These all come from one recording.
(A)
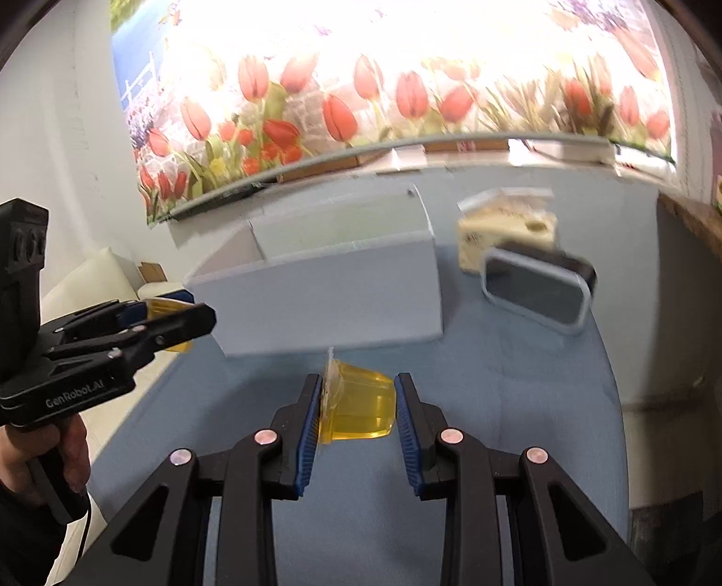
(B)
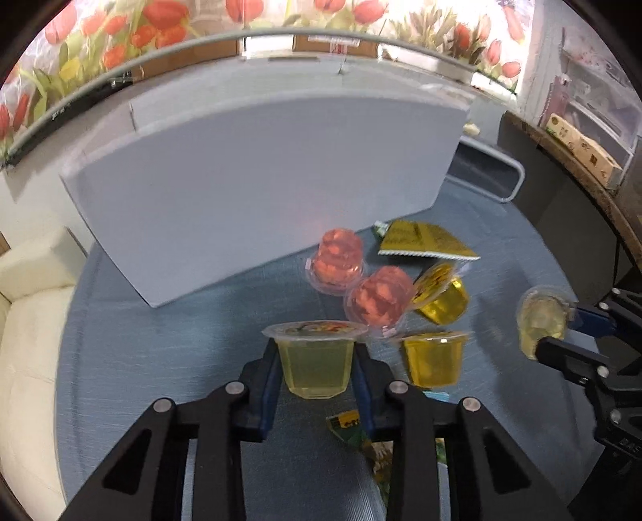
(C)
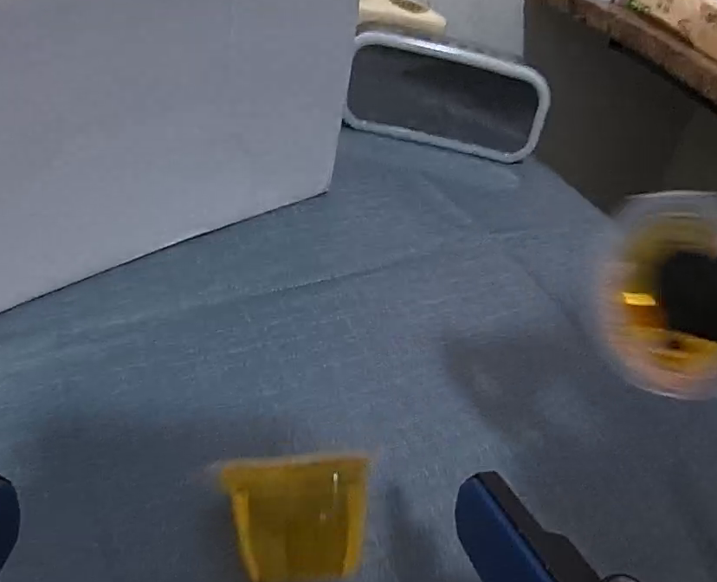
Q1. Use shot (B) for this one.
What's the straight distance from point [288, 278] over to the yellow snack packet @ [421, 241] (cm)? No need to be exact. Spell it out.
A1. ten centimetres

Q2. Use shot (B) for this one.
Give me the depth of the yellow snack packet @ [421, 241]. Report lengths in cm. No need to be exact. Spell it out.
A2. sixteen centimetres

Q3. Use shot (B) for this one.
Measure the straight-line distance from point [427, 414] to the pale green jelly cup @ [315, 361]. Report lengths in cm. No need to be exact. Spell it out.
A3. five centimetres

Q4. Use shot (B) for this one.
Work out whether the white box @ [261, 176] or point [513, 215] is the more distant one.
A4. point [513, 215]

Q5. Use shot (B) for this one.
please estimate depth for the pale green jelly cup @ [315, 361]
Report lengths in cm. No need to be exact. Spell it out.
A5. ten centimetres

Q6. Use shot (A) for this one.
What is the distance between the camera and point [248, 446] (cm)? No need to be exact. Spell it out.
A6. seven centimetres

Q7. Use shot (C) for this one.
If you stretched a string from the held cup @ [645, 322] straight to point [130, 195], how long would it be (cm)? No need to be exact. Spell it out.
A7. eighteen centimetres

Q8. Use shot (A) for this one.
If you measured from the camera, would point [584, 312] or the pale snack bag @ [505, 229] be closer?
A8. point [584, 312]

